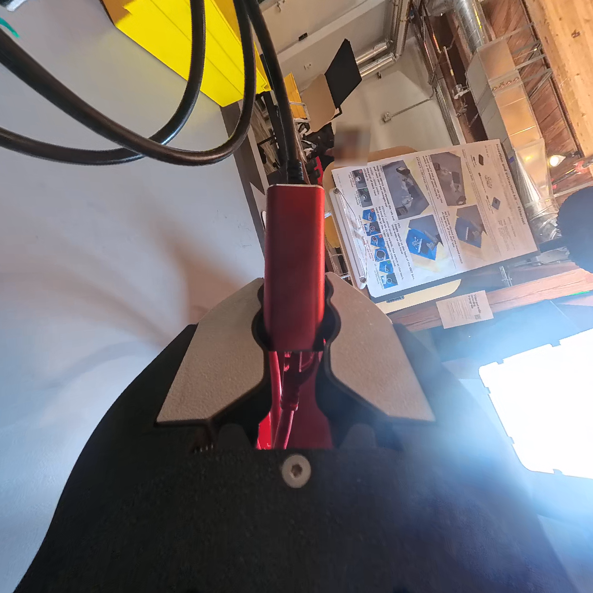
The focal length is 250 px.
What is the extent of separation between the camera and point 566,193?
2533 millimetres

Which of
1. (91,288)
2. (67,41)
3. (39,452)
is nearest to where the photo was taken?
(39,452)

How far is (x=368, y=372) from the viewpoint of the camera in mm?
75

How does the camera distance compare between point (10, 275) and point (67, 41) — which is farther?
point (67, 41)

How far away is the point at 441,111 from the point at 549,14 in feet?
6.415

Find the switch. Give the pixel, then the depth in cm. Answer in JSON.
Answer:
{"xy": [293, 256], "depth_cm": 9.5}

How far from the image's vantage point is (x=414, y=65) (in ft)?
13.935

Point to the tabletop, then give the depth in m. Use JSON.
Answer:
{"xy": [96, 256], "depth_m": 0.168}

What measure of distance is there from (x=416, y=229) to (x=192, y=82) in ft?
1.708

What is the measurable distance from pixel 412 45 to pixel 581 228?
5.046 meters

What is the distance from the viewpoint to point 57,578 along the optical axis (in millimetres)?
39

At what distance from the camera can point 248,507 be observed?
0.045 meters

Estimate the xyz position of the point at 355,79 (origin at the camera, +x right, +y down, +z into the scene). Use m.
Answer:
(0.402, -1.474, 1.693)

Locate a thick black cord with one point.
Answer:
(279, 96)

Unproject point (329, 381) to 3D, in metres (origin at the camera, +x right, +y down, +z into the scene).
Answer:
(0.009, 0.024, 0.072)

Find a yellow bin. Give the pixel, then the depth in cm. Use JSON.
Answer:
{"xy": [179, 48], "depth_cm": 30.9}

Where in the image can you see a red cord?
(287,404)

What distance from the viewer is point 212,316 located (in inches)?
3.84

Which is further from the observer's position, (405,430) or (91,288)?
(91,288)

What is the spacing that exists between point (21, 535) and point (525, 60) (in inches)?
181.64

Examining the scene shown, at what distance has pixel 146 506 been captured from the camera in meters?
0.045

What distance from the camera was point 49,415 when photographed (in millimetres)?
122
